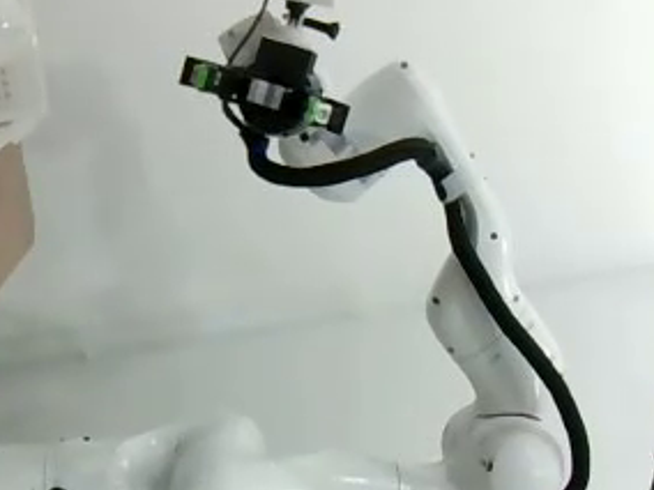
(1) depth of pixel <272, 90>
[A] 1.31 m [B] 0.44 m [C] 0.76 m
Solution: C
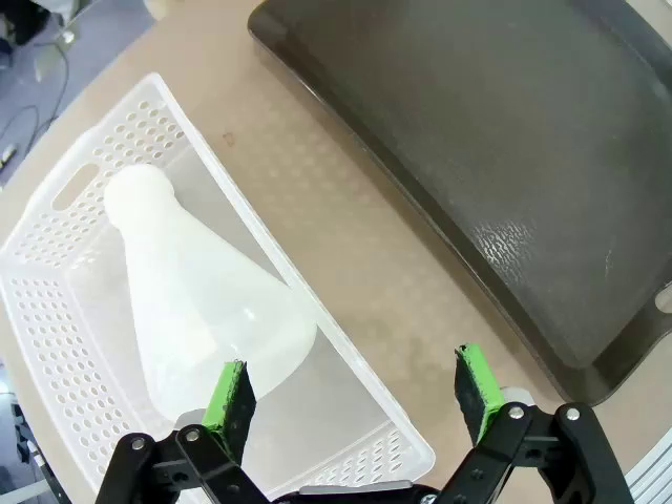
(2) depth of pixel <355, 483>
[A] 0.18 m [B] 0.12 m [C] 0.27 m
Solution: A
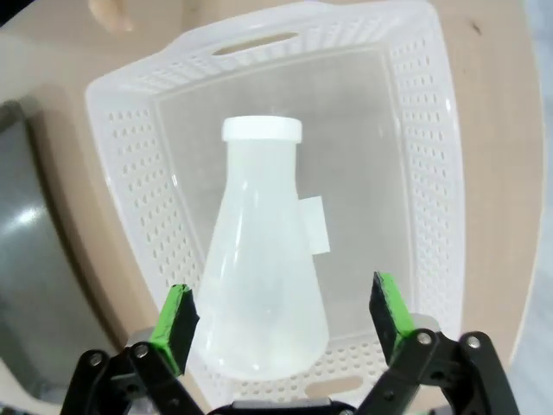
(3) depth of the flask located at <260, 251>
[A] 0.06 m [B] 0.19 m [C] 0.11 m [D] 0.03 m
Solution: B
